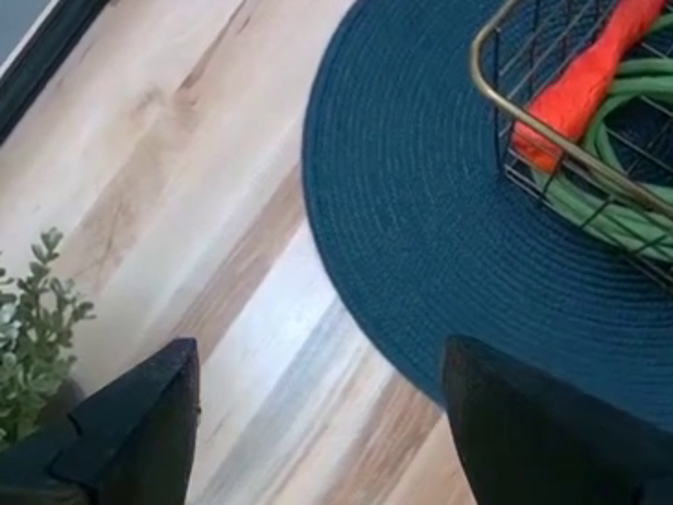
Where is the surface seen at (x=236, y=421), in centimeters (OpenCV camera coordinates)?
(-6.1, 10.2, 35.5)

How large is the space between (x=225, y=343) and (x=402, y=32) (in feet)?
0.771

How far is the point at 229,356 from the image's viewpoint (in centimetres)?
36.5

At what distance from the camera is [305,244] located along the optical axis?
377mm

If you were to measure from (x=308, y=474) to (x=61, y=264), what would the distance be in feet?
0.707

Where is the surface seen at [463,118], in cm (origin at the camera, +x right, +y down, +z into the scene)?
(7.8, -8.3, 38.6)

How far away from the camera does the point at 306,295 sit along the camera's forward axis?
0.369 meters

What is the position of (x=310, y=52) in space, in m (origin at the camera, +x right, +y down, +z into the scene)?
(-0.019, -0.137, 0.410)

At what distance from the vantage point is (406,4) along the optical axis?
0.410 meters

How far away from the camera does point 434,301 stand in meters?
0.359

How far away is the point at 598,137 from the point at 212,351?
255mm

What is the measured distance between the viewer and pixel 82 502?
0.054 m

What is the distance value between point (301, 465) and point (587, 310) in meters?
0.183

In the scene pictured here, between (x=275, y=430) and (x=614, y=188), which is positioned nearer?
(x=614, y=188)

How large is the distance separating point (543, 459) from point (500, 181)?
31.3 cm

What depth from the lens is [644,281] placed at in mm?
352

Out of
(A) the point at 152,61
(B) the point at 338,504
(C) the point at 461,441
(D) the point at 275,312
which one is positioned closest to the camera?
(C) the point at 461,441

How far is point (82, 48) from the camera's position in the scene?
430 mm

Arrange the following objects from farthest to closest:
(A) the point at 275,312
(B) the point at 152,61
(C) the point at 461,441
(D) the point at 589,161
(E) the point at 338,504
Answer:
(B) the point at 152,61, (A) the point at 275,312, (E) the point at 338,504, (D) the point at 589,161, (C) the point at 461,441

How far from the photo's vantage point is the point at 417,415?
1.135 feet

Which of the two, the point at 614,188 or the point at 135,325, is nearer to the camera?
the point at 614,188

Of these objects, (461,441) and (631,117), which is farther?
(631,117)
